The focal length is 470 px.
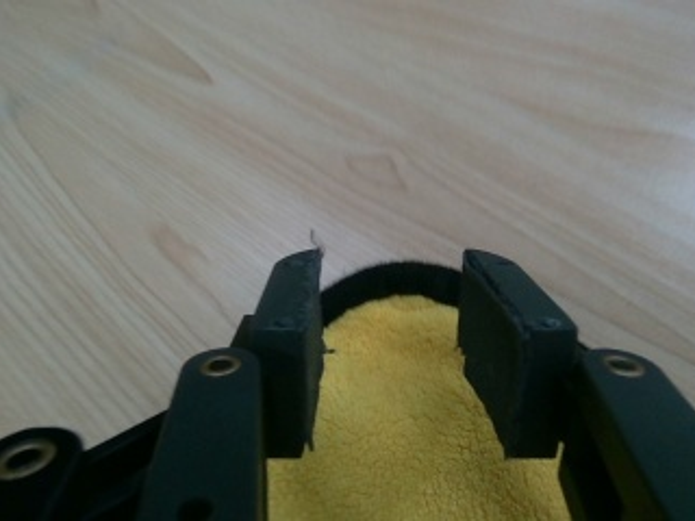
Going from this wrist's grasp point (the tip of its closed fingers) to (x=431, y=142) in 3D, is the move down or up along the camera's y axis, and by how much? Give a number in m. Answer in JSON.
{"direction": "up", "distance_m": 0.045}

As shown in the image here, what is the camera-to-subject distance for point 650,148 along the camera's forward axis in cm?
14.4

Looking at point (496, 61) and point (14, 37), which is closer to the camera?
point (496, 61)

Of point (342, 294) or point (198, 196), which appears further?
point (198, 196)

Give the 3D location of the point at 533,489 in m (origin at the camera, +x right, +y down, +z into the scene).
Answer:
(0.034, 0.041, 0.085)

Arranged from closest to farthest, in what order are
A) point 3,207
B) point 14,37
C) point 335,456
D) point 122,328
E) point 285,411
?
point 285,411
point 335,456
point 122,328
point 3,207
point 14,37

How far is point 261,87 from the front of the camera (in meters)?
0.170

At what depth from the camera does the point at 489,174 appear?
14.4 centimetres

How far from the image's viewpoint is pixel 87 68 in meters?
0.183

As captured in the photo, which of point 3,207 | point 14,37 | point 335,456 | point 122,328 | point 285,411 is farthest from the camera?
point 14,37

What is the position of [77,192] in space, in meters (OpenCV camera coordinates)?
(-0.088, -0.022, 0.155)

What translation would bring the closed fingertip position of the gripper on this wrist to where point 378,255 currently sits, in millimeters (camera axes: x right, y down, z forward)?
(-1, -8, 22)

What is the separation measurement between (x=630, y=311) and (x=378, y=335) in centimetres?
6.5

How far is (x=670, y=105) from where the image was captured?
151 mm

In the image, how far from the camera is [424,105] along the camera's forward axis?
16.0 cm

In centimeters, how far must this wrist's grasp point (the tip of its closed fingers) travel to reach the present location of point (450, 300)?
2.1

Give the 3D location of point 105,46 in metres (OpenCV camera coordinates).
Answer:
(-0.097, -0.086, 0.189)

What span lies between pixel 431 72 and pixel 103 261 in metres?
0.125

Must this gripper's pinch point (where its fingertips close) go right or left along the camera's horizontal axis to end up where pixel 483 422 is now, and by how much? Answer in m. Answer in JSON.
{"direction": "right", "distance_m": 0.022}

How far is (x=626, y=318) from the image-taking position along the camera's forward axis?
0.393 ft

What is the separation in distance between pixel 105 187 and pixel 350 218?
0.082m

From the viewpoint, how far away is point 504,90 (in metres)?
0.160

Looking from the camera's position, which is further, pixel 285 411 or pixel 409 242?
pixel 409 242

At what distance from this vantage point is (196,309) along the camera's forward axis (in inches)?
5.17

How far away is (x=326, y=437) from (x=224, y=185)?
3.31 inches
